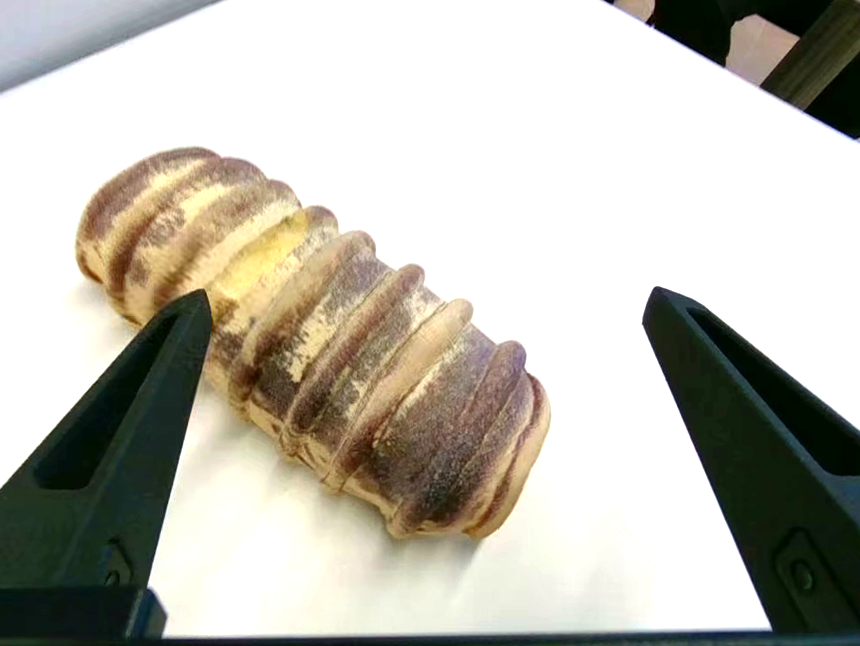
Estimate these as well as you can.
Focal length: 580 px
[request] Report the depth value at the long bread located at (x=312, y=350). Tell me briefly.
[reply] 152mm, roughly.
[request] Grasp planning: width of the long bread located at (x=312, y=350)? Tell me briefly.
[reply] Close to 60mm.
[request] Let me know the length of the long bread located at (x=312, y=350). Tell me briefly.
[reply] Around 150mm long.
